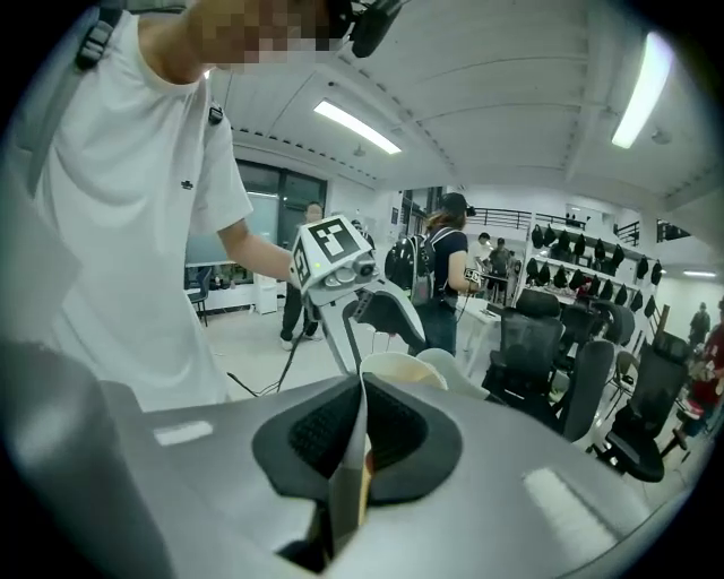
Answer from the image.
1. In this image, which is closer: point (x=353, y=286) or point (x=329, y=138)?
point (x=353, y=286)
2. Of point (x=318, y=283) and point (x=281, y=212), which sits deeper in the scene?
point (x=281, y=212)
3. nearer the camera? point (x=214, y=261) or point (x=508, y=339)
point (x=508, y=339)
4. Could you check if point (x=253, y=187) is closer to the camera than 4 m? Yes or no?
yes
5. If you stretched a string from point (x=318, y=283) straight to point (x=253, y=187), how long would it be?
roughly 3.60 m
6. Between point (x=508, y=339) and point (x=329, y=138), how far is it?
roughly 3.42 m
